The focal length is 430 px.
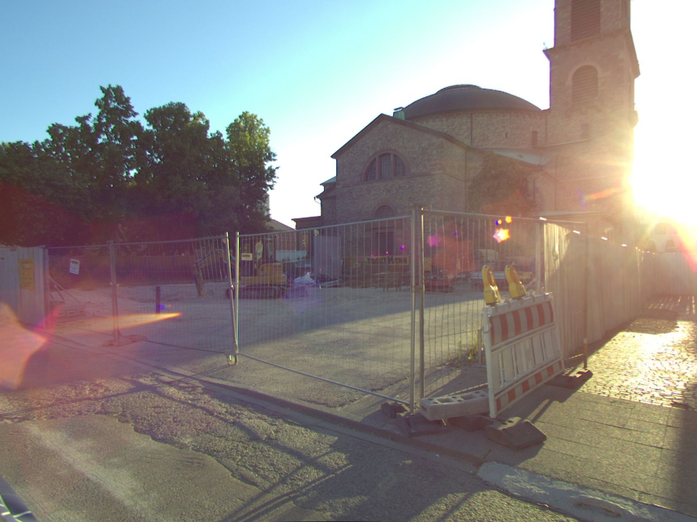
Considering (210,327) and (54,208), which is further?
(54,208)

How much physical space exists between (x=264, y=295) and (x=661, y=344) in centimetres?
1355

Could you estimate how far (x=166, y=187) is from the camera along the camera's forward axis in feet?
135

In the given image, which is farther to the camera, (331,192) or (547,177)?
(331,192)

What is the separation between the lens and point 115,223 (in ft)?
112

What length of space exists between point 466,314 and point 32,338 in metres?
10.5

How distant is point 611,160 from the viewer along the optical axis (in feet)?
177

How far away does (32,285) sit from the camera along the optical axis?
10831 millimetres

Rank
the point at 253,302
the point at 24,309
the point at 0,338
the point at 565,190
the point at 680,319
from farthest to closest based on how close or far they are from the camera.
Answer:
the point at 565,190, the point at 253,302, the point at 680,319, the point at 24,309, the point at 0,338

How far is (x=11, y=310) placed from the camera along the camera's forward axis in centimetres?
1215

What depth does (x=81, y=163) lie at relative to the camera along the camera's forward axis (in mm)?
32961

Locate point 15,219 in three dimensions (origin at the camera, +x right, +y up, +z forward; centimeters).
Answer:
(-2366, 282, 2993)

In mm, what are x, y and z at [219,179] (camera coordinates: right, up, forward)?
(-15593, 9619, 51885)

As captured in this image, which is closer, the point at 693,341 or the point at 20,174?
the point at 693,341

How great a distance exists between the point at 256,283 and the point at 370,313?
792cm

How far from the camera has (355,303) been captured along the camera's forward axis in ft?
51.3

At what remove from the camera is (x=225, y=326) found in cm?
971

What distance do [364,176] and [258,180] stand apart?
50.8ft

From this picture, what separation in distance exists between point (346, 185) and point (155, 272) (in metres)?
30.9

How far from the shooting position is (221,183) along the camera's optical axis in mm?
51540

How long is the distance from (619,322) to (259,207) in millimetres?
56922

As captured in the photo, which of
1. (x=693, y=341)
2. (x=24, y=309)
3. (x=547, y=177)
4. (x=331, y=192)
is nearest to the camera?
(x=693, y=341)

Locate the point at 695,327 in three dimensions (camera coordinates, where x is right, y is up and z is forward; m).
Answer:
(8.11, -1.52, 10.51)
